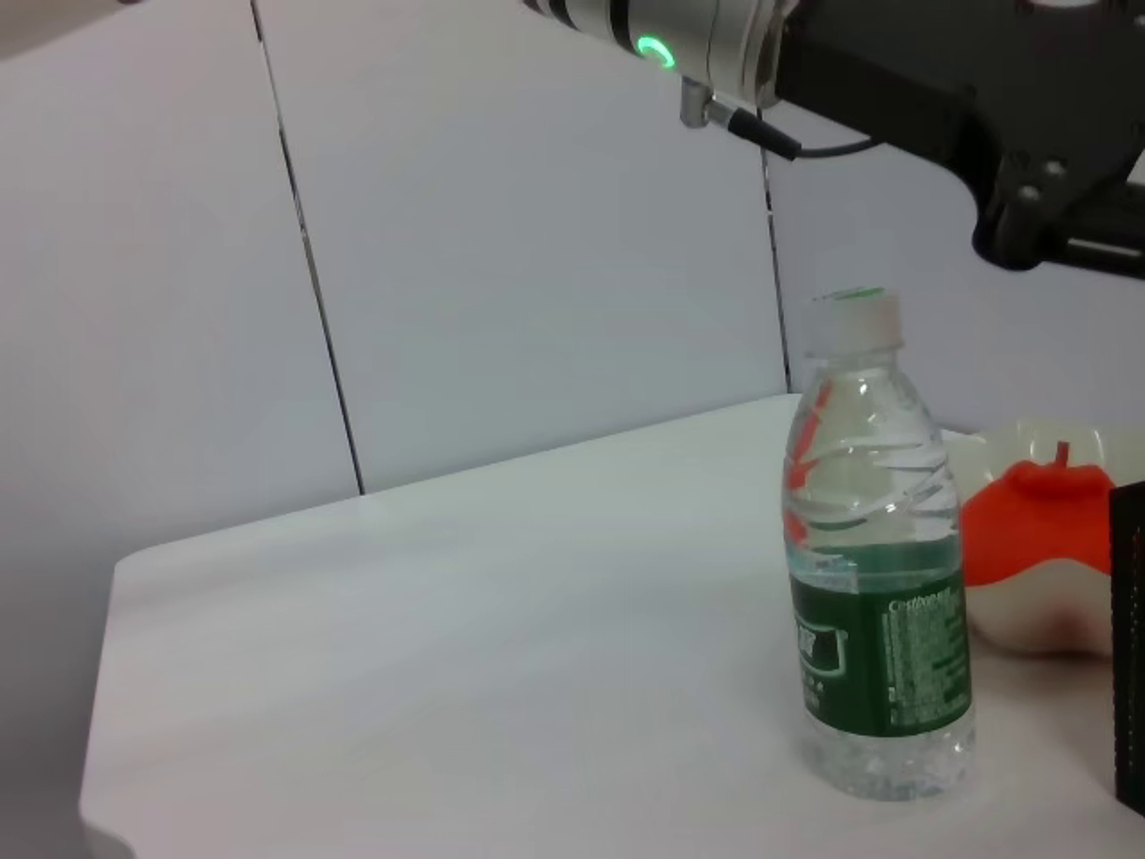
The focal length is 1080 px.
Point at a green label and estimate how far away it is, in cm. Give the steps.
Position in the image: (884, 666)
Endpoints: (800, 659), (968, 649)
Size in the image = √((968 − 800)² + (659 − 649)²) = 168 px
Real size ≈ 5.8 cm
Depth = focal length × real size ÷ size in the image = 1080 × 5.8 ÷ 168 = 37.3 cm
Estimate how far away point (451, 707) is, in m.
0.510
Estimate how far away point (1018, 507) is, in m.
0.480
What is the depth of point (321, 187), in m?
0.847
